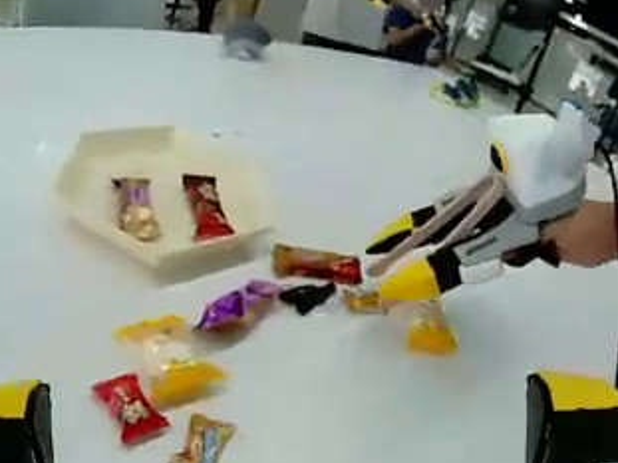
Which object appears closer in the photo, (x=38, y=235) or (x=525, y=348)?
(x=38, y=235)

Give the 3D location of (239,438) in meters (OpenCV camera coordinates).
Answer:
(-0.040, 0.128, 0.235)

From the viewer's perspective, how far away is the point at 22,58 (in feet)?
1.852

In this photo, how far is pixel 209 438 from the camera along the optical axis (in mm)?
221

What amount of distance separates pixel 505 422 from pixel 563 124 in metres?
0.240

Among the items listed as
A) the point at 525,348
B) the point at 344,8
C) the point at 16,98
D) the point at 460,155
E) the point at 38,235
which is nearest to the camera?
the point at 38,235

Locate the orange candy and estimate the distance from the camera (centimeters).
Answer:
(364,299), 37.1 centimeters

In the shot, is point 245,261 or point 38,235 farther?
point 245,261

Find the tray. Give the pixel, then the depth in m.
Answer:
(171, 259), 0.315 m

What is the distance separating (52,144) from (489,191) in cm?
44.3

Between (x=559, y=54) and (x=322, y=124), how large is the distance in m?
6.048

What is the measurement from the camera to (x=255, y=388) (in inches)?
10.56

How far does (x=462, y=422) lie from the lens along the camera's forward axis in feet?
0.965

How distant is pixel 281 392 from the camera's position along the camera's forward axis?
0.896ft

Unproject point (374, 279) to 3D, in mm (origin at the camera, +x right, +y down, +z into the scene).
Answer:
(64, 47, 410)

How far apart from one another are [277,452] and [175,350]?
0.089m

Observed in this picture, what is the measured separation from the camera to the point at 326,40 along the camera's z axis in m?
1.471

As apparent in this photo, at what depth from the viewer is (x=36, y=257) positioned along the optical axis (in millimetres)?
280

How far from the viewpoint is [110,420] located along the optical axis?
8.30 inches
